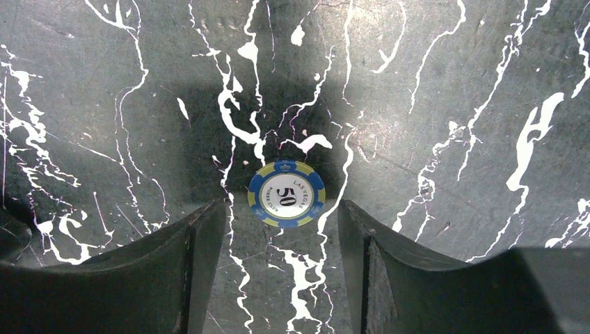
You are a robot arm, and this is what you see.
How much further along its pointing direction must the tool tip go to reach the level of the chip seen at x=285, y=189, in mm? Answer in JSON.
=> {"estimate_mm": 8}
